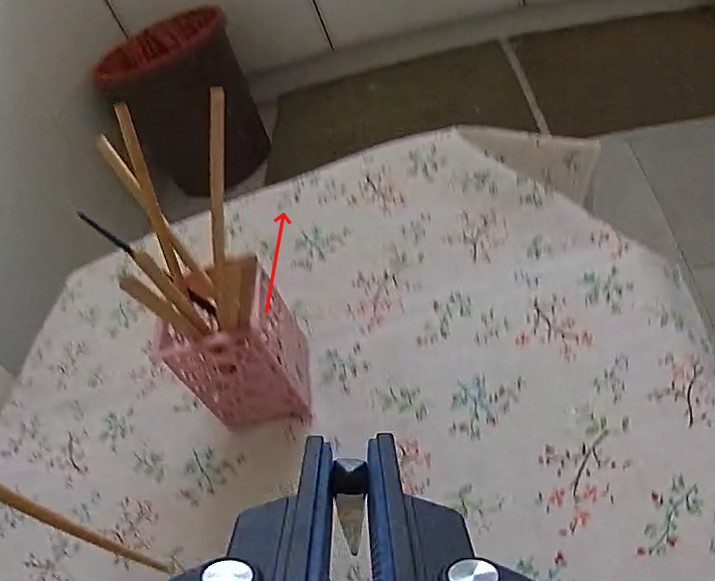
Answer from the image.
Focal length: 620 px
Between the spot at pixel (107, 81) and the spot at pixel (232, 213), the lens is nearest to the spot at pixel (232, 213).
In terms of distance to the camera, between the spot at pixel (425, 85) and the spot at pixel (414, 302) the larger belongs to the spot at pixel (425, 85).
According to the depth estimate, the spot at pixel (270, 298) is 16.6 inches from the camera.
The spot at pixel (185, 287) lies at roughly 16.6 inches from the camera.
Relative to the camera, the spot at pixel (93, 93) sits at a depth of 40.8 inches.
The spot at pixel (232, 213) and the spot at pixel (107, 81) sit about 21.2 inches from each other.
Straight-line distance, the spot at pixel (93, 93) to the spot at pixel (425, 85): 25.1 inches.
